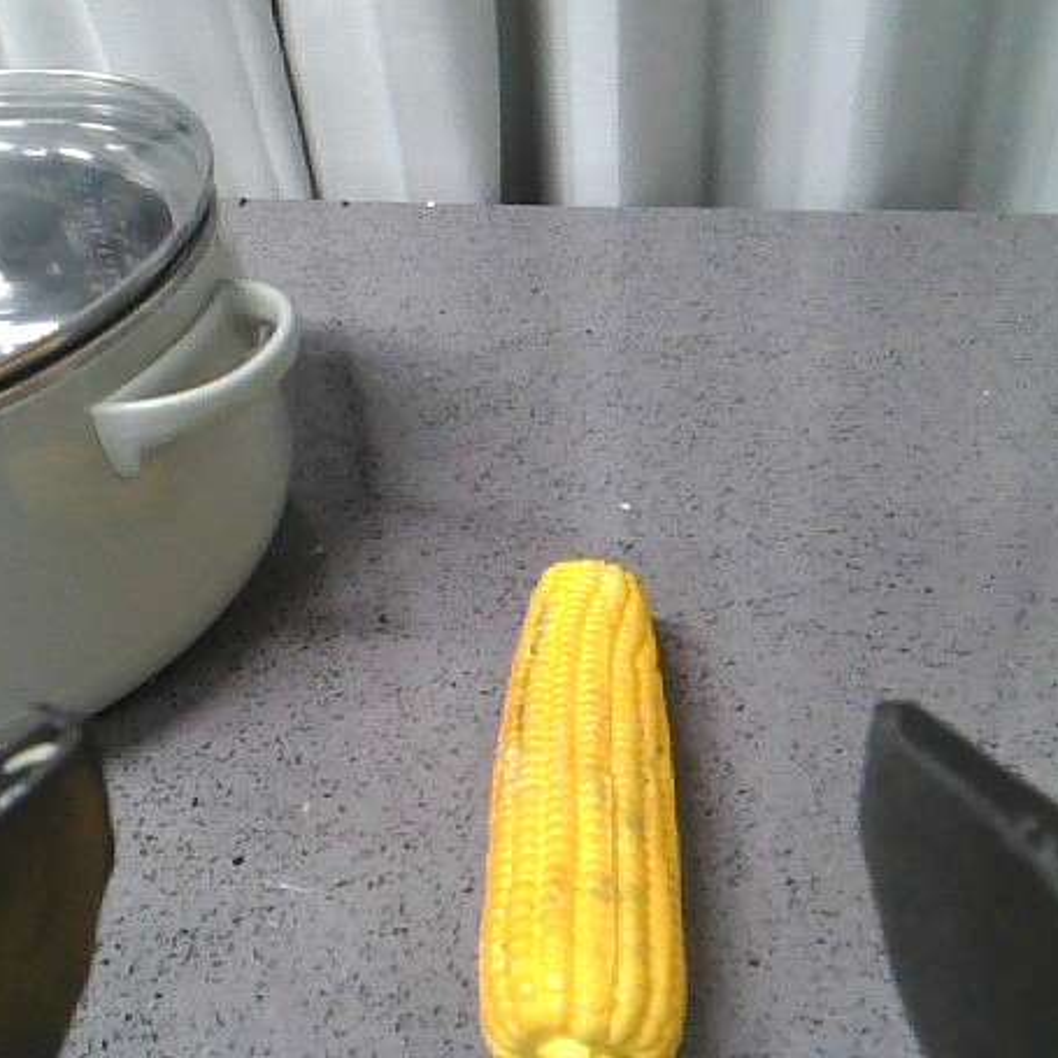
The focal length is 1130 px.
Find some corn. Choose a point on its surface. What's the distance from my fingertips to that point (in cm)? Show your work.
Where the fingertips would meet: at (490, 784), depth ≈ 11.7 cm
Corn: at (589, 815), depth ≈ 28.5 cm
Ahead = object depth - fingertip depth = 28.5 - 11.7 = 16.8 cm
Right of the fingertips ≈ 2.6 cm
Down from the fingertips ≈ 5.3 cm
Distance = √(ahead² + right² + down²) = √(16.8² + 2.6² + 5.3²) = 17.8 cm
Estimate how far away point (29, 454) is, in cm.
30.5
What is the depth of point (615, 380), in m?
0.513
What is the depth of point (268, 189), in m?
0.685
